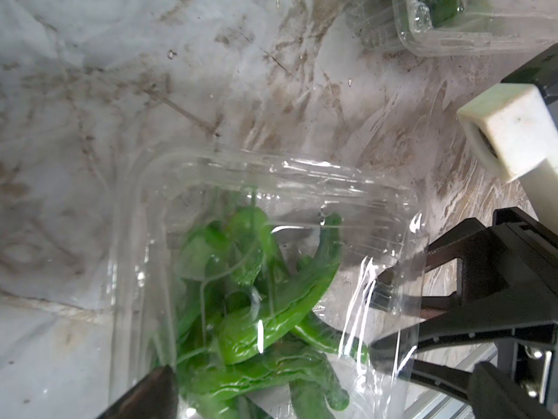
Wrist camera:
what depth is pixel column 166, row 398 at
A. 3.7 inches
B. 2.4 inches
A
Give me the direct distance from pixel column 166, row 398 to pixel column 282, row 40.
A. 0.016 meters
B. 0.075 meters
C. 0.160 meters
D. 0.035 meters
C
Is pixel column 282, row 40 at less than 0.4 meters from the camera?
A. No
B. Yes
B
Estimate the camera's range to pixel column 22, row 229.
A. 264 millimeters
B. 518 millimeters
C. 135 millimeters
C
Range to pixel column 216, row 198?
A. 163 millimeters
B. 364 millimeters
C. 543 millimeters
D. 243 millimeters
A
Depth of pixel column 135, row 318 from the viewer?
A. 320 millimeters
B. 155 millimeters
B
